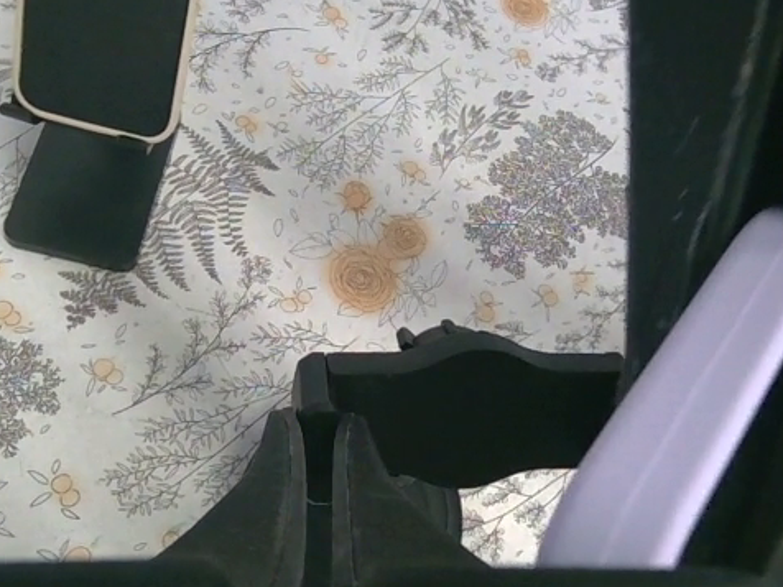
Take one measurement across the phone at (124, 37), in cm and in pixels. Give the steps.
Actual span ≈ 7.6 cm
Endpoints: (17, 33), (190, 41)
Span in the image = √((190 - 17)² + (41 - 33)²) = 173 px
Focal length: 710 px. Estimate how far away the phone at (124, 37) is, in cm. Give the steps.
Distance from the camera = focal length × actual span / span in the image = 710 × 7.6 / 173 = 31.2 cm
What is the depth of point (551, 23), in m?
0.537
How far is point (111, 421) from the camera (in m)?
0.352
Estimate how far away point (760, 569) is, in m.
0.092
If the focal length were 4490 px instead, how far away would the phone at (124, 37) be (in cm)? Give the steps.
Distance from the camera = focal length × actual span / span in the image = 4490 × 7.6 / 173 = 197.2 cm
